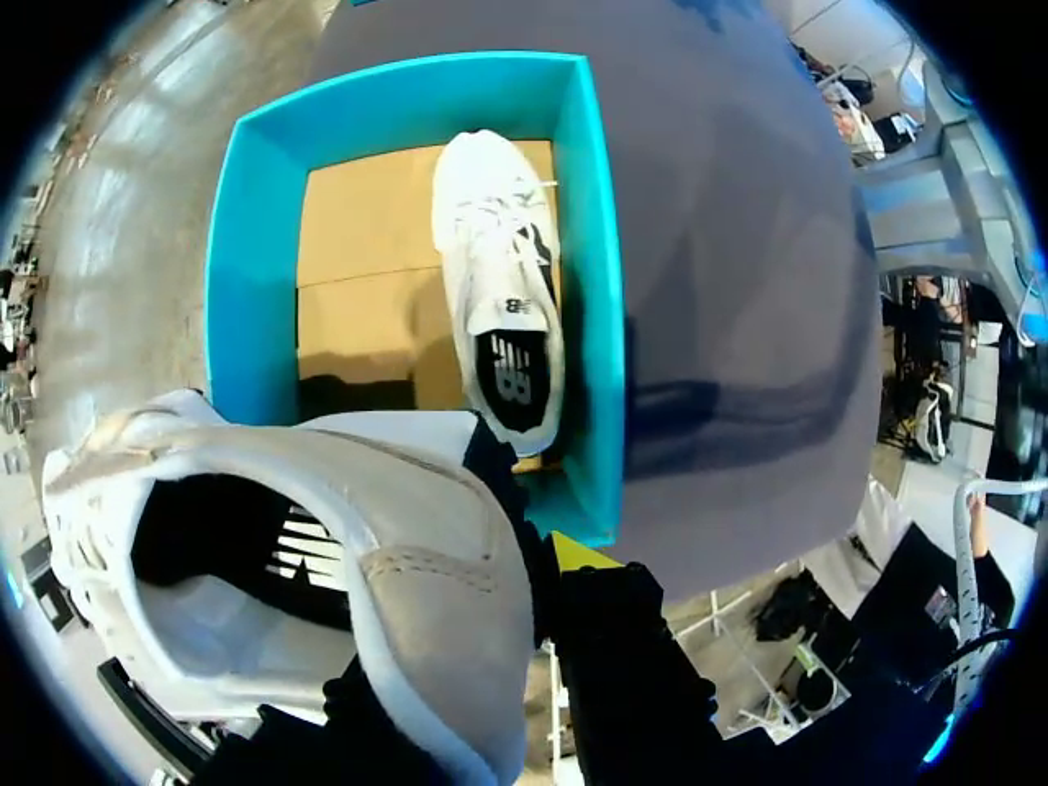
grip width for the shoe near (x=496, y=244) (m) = 0.07
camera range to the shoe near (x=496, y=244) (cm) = 22
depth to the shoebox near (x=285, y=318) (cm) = 28
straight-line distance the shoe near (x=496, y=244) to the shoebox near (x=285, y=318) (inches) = 9
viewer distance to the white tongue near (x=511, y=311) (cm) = 22
